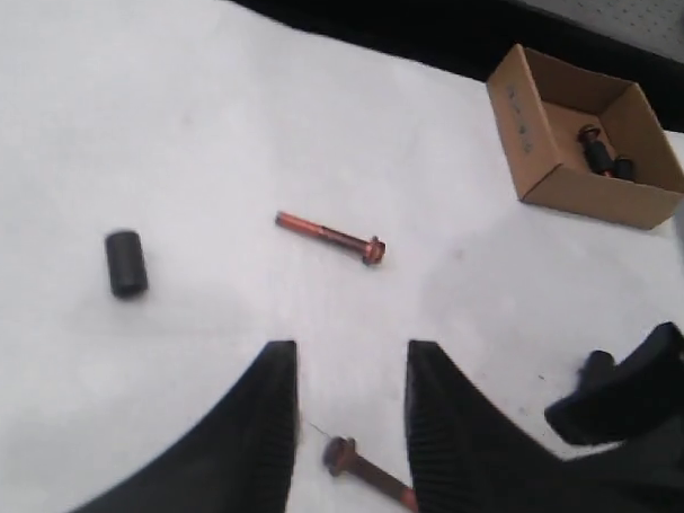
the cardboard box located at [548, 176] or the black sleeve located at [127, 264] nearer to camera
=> black sleeve
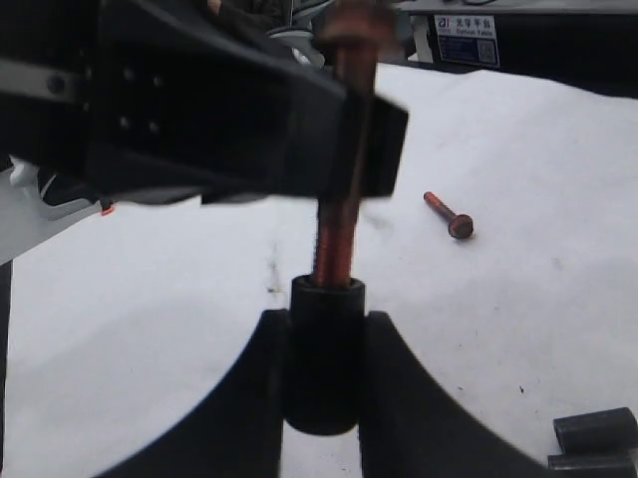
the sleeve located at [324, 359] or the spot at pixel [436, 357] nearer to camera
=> sleeve located at [324, 359]
